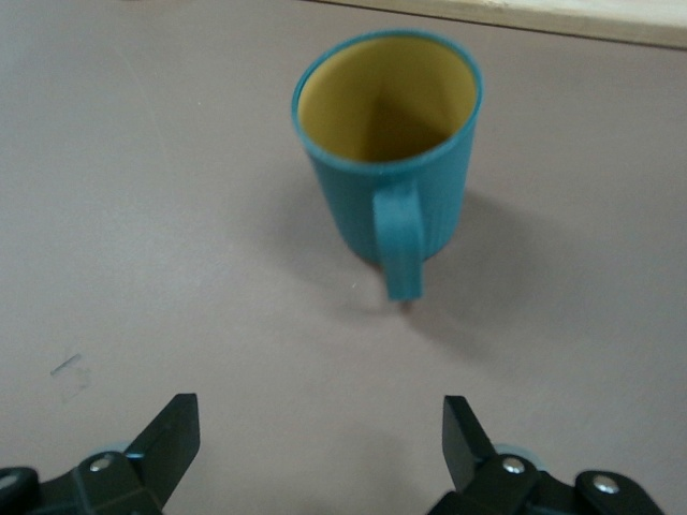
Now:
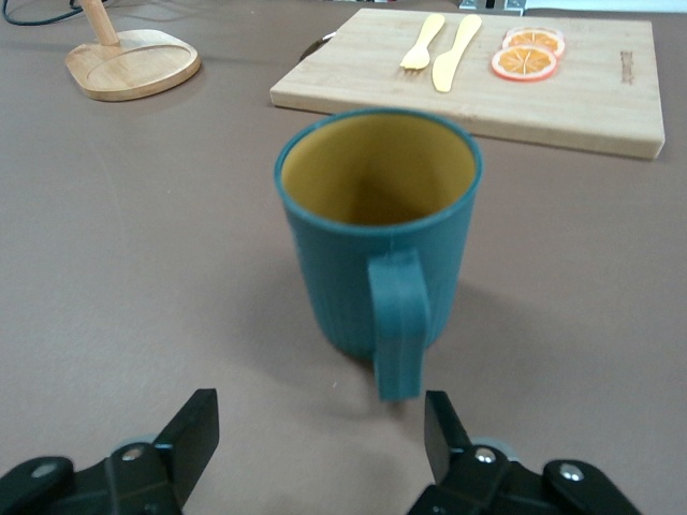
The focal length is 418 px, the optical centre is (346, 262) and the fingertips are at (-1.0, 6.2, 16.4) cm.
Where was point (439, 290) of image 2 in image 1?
[441, 210]
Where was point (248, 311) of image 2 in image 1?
[279, 221]
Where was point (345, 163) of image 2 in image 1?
[358, 88]
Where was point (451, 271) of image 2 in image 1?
[453, 194]
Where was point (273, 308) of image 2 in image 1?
[301, 217]
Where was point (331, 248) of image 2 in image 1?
[341, 181]
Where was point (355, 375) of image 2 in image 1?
[371, 277]
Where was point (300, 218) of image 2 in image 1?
[314, 156]
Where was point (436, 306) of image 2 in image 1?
[438, 224]
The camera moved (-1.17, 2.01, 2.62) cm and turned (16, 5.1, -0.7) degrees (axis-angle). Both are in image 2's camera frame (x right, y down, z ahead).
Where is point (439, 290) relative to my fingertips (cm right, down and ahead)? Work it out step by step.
Match in image 1: (441, 210)
Lens distortion: small
Corrected for the turn = (441, 210) rotated by (-16, -5.1, 0.7) degrees = (403, 328)
Shift in y = 328 - 290 = 38 px
Pixels from centre = 328 - 262 = 66 px
Depth = (focal length · move down - pixels from centre · move ahead) / shift = (418 · 2.01 - 66 · 2.62) / 38 = (840.18 - 172.92) / 38 = 667.26 / 38 = 17.6 cm
Right of the camera = (x - centre x) · depth / focal length = (439 - 346) · 17.6 / 418 = 3.9 cm
Down from the camera = (y - centre y) · depth / focal length = (290 - 262) · 17.6 / 418 = 1.2 cm
Offset = (right, down, depth) - fingertips = (3.9, 1.2, 17.6) - (-1.0, 6.2, 16.4) = (4.9, -5.0, 1.2) cm
Between the fingers? no
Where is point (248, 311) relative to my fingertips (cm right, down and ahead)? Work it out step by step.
Match in image 1: (279, 221)
Lens distortion: small
Corrected for the turn = (279, 221) rotated by (-16, -5.1, 0.7) degrees = (239, 338)
Shift in y = 338 - 311 = 27 px
Pixels from centre = 338 - 262 = 76 px
Depth = (focal length · move down - pixels from centre · move ahead) / shift = (418 · 2.01 - 76 · 2.62) / 27 = (840.18 - 199.12) / 27 = 641.06 / 27 = 23.7 cm
Right of the camera = (x - centre x) · depth / focal length = (248 - 346) · 23.7 / 418 = -5.6 cm
Down from the camera = (y - centre y) · depth / focal length = (311 - 262) · 23.7 / 418 = 2.8 cm
Offset = (right, down, depth) - fingertips = (-5.6, 2.8, 23.7) - (-1.0, 6.2, 16.4) = (-4.6, -3.4, 7.3) cm
Between the fingers? no
